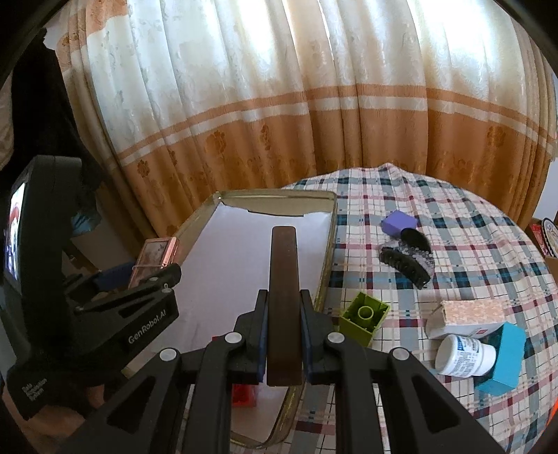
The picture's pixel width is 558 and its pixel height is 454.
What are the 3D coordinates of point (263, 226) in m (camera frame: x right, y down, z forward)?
(-0.026, -0.020, 0.312)

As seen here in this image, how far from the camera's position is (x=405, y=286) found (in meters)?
0.206

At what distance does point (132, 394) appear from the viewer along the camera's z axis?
0.042 metres

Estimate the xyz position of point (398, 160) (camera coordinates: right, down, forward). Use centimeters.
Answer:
(32.0, -22.0, 49.8)

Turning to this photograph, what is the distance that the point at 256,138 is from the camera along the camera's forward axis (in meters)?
0.553

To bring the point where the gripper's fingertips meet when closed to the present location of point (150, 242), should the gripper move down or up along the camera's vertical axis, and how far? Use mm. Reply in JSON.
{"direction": "up", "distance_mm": 34}

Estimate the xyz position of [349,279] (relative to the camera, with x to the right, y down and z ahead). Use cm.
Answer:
(7.7, 4.4, 23.4)

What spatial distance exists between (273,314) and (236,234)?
0.710ft

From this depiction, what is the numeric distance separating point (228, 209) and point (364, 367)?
12.58 inches

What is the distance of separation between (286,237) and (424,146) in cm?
52.4

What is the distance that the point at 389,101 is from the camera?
0.405 meters

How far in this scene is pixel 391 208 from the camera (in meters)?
0.306

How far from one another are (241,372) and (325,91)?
588 millimetres

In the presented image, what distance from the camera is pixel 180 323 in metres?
0.189

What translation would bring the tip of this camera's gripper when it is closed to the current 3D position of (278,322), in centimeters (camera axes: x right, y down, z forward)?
(-0.3, 0.3, -3.1)

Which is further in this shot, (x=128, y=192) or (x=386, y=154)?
(x=128, y=192)

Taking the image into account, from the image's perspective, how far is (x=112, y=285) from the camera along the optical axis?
0.145 meters

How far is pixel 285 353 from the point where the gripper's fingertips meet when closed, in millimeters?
43

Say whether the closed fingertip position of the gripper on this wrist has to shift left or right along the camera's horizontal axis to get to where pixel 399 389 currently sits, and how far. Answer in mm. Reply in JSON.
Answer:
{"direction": "right", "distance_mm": 36}

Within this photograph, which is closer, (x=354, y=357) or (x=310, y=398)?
(x=354, y=357)

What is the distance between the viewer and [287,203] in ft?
1.026

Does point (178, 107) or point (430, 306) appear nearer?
point (430, 306)

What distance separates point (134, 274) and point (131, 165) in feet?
2.777

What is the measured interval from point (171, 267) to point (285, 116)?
1.787 feet

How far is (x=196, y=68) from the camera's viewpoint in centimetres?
46.0

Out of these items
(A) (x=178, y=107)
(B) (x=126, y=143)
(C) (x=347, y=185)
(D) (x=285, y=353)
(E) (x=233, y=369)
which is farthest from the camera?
(B) (x=126, y=143)

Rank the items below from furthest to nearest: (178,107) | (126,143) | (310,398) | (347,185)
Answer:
(126,143) > (178,107) > (347,185) > (310,398)
